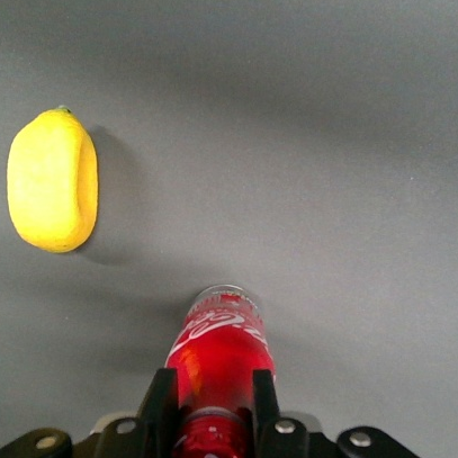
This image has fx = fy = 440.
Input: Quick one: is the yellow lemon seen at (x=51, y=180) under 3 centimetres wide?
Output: No.
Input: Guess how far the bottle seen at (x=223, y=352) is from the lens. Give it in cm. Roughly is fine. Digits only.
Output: 17
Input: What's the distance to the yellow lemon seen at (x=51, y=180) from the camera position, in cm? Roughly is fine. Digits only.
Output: 24
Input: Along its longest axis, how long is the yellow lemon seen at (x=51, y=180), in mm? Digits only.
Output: 84
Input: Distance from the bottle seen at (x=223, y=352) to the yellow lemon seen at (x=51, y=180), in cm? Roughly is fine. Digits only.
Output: 14
